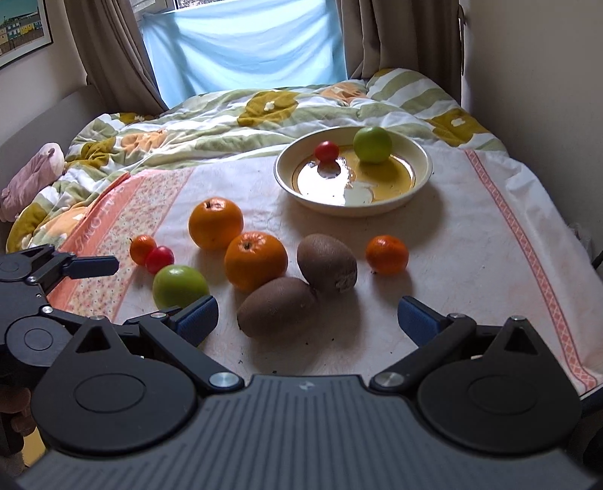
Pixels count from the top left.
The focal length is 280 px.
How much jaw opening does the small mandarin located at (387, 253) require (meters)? 0.039 metres
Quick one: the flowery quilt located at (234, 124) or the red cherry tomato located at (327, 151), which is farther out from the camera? the flowery quilt
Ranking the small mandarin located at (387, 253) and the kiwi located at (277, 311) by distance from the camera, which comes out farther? the small mandarin
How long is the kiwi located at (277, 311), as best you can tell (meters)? 0.064 metres
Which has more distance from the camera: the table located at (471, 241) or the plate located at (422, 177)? the plate
